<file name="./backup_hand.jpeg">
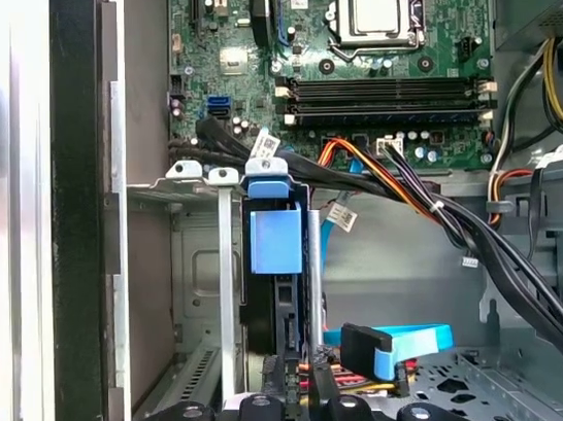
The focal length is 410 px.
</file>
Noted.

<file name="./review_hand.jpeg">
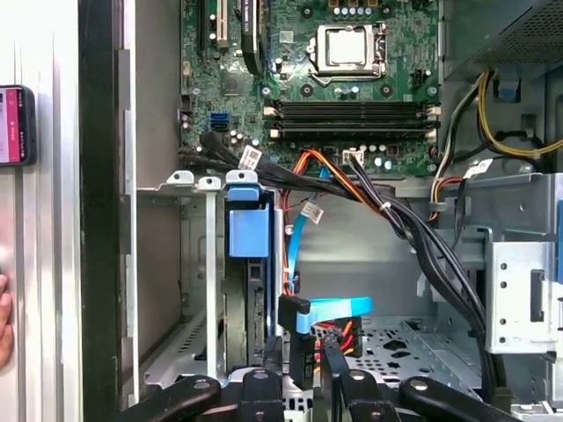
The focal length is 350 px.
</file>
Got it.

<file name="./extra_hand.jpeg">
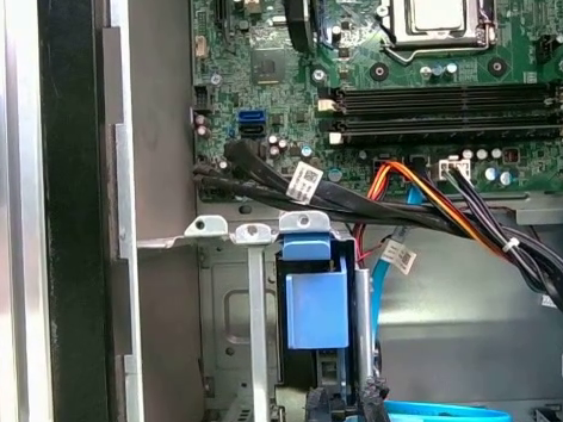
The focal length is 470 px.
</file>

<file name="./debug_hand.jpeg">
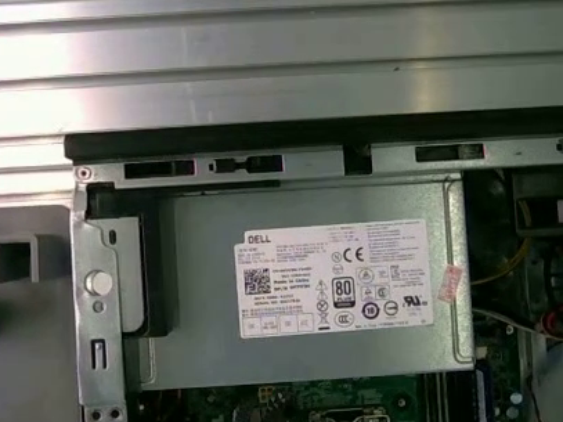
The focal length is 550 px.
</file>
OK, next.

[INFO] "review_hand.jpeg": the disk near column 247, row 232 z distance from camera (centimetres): 19.4
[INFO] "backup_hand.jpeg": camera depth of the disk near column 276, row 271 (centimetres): 16.8
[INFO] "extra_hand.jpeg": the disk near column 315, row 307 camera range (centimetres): 16.3
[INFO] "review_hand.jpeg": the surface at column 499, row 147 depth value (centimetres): 29.3
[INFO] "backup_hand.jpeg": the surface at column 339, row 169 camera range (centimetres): 30.1
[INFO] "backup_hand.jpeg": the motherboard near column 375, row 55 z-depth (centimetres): 31.1
